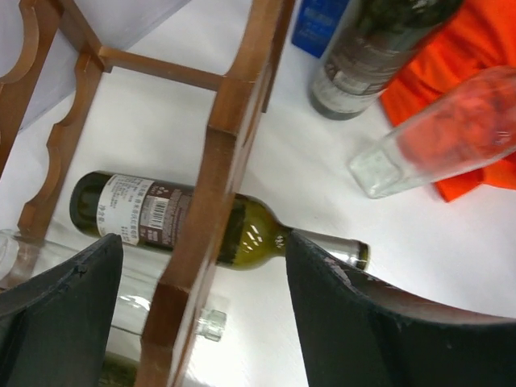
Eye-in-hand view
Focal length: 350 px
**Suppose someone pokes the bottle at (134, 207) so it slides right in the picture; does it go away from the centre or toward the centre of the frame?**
toward the centre

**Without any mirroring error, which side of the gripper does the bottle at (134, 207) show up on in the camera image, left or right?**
left

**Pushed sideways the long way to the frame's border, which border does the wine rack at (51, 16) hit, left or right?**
right

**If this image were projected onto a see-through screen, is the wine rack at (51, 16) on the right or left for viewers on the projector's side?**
left

